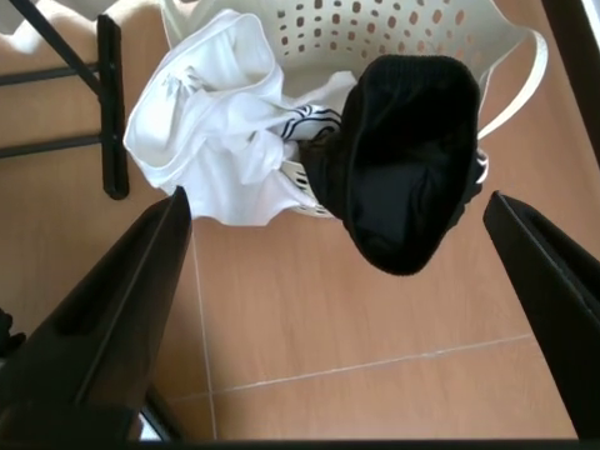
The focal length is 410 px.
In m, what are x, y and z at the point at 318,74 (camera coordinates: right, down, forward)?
(0.037, -0.301, 0.813)

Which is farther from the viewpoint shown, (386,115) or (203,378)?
(203,378)

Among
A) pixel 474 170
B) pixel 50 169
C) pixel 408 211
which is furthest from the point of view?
pixel 50 169

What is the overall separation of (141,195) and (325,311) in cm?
42.0

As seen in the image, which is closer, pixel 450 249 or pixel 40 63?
pixel 450 249

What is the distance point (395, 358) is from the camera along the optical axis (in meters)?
0.725

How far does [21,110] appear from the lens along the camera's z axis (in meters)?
0.847

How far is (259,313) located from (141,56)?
598 millimetres

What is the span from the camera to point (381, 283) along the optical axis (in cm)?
75.7

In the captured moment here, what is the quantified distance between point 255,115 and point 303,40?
0.367 m

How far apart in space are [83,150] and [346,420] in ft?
2.364

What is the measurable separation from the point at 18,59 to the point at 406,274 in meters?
0.942

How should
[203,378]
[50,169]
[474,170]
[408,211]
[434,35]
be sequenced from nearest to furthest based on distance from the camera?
[474,170] < [408,211] < [434,35] < [203,378] < [50,169]

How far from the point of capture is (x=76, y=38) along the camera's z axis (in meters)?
0.890

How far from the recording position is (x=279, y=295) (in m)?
0.752

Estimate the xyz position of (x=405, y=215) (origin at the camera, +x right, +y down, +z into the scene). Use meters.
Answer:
(0.118, -0.010, 0.452)

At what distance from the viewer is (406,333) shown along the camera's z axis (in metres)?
0.735

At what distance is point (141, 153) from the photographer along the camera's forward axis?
0.467 metres

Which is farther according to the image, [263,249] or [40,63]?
[40,63]

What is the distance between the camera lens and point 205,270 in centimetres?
76.4

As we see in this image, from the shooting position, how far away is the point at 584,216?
0.784m

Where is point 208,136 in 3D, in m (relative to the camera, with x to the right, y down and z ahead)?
(-0.100, -0.097, 0.449)

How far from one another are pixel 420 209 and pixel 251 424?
19.29 inches
